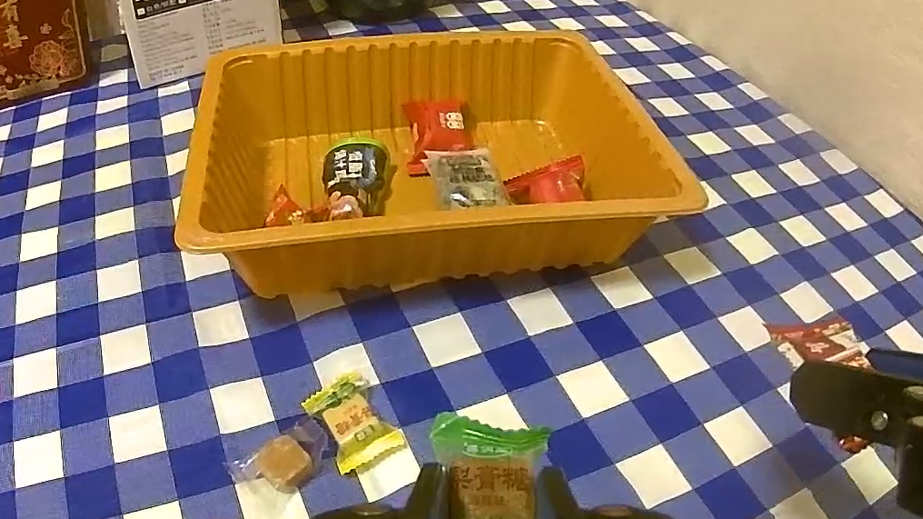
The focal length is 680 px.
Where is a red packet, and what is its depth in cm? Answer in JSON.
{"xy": [440, 124], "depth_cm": 43.8}
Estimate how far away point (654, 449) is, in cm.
31.3
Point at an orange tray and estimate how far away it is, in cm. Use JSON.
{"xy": [540, 94], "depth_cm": 48.6}
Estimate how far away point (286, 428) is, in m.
0.304
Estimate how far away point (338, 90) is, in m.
0.447
